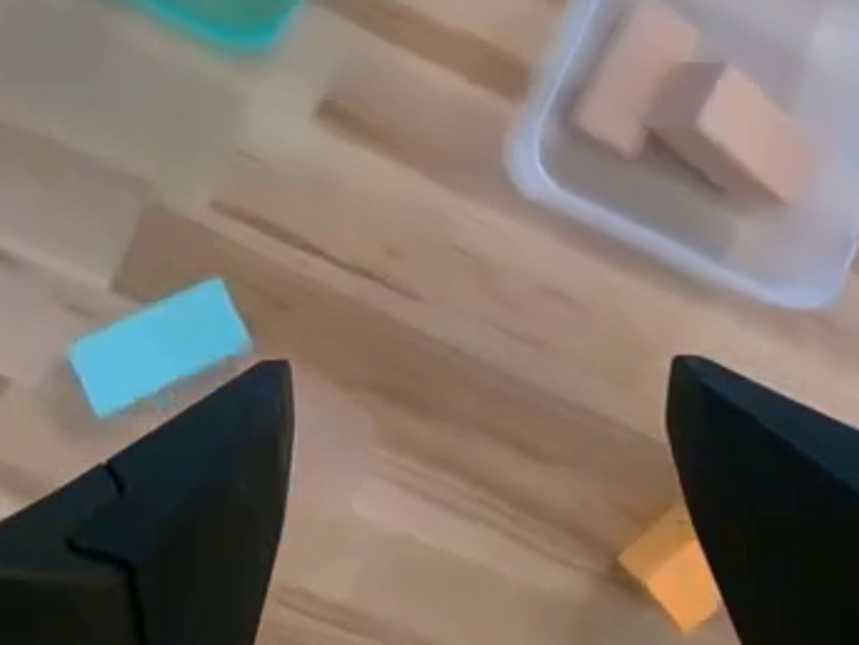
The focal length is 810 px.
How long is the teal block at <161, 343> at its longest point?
Approximately 62 millimetres
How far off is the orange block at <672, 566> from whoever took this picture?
Approximately 317 millimetres
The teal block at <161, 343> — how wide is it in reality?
Approximately 30 millimetres
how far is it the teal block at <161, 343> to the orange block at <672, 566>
Approximately 216 millimetres
